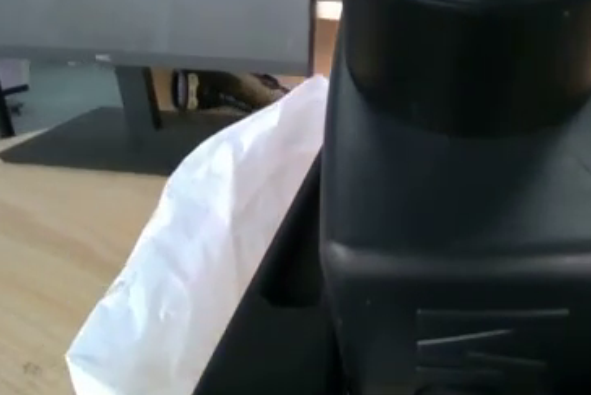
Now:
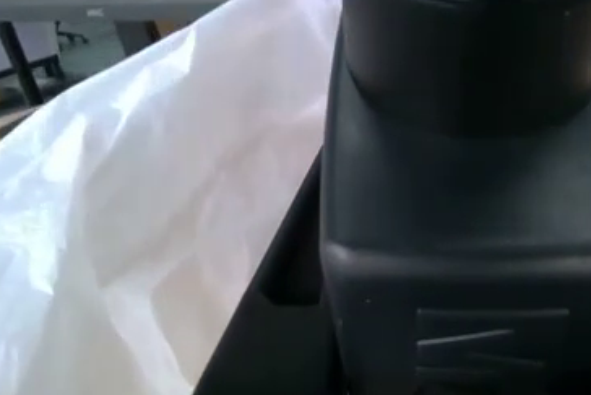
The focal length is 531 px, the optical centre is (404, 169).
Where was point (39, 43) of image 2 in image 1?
[14, 75]
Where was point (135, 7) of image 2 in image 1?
[140, 55]
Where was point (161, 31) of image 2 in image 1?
[160, 78]
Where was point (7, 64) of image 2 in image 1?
out of view
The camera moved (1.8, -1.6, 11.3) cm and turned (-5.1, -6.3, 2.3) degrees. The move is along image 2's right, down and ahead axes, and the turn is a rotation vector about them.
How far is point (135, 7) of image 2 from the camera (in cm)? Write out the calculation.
Same point in image 1: (140, 55)
Lens distortion: small
Without the rotation = (140, 55) rotated by (5.1, 6.3, -2.3) degrees = (199, 21)
Shift in x = 199 - 135 = 64 px
Pixels from centre = 199 - 404 = -205 px
Depth = (focal length * move right - pixels from centre * move ahead) / shift = (531 * 1.8 - (-205) * 11.3) / 64 = (955.8 - (-2316.5)) / 64 = 3272.3 / 64 = 51.1 cm
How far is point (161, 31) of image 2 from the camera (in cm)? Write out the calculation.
Same point in image 1: (160, 78)
Lens distortion: small
Without the rotation = (160, 78) rotated by (5.1, 6.3, -2.3) degrees = (220, 42)
Shift in x = 220 - 161 = 59 px
Pixels from centre = 220 - 404 = -184 px
Depth = (focal length * move right - pixels from centre * move ahead) / shift = (531 * 1.8 - (-184) * 11.3) / 59 = (955.8 - (-2079.2)) / 59 = 3035 / 59 = 51.4 cm
